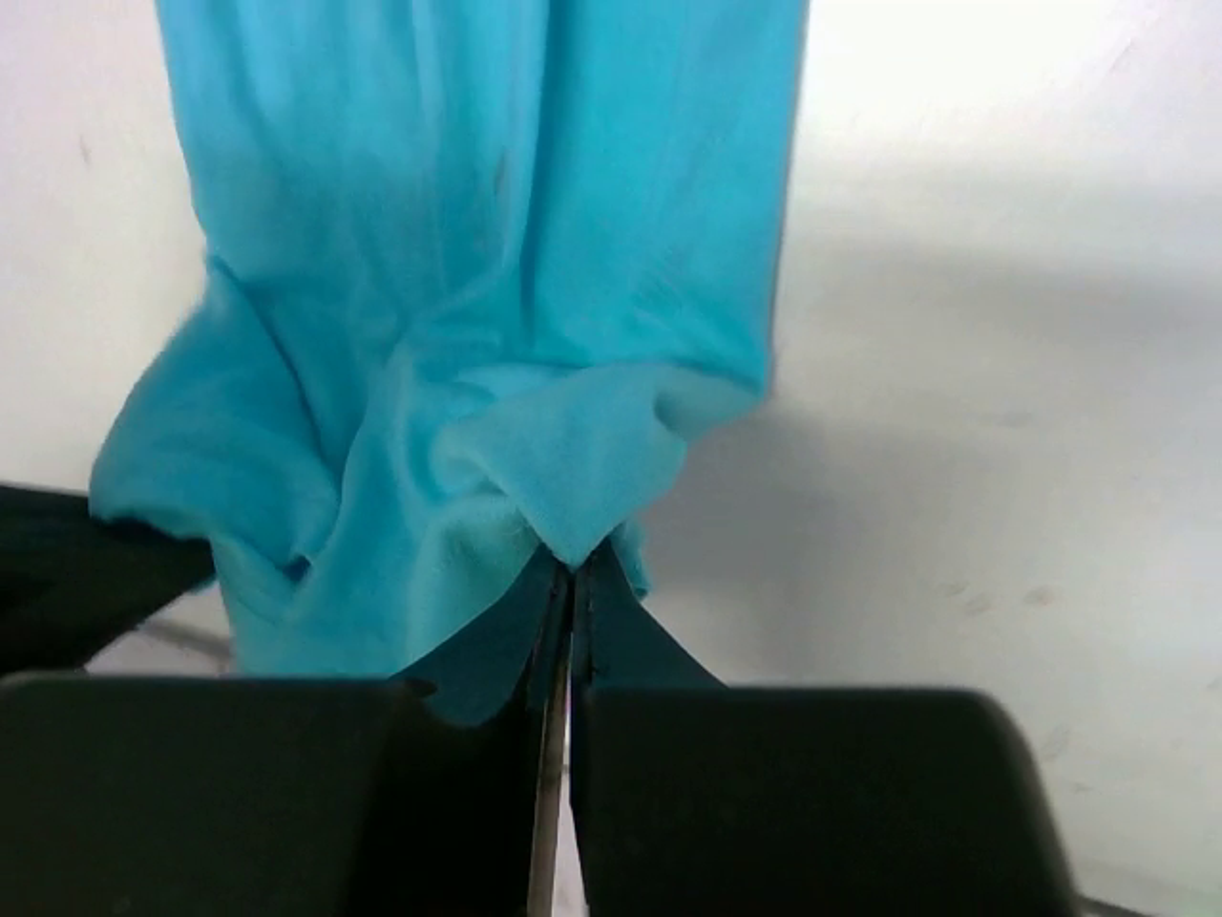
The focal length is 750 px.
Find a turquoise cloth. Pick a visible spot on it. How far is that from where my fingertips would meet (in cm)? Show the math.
Where the fingertips would meet: at (579, 553), depth ~ 14.9 cm
Turquoise cloth: at (489, 218), depth ~ 20.4 cm
Ahead = object depth - fingertip depth = 20.4 - 14.9 = 5.5 cm
Right of the fingertips ~ -2.7 cm
Down from the fingertips ~ -8.5 cm
Total distance = sqrt(ahead**2 + right**2 + down**2) = sqrt(5.5**2 + (-2.7)**2 + (-8.5)**2) = 10.5 cm
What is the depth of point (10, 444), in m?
0.33
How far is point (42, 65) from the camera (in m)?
0.24
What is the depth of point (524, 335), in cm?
21.5
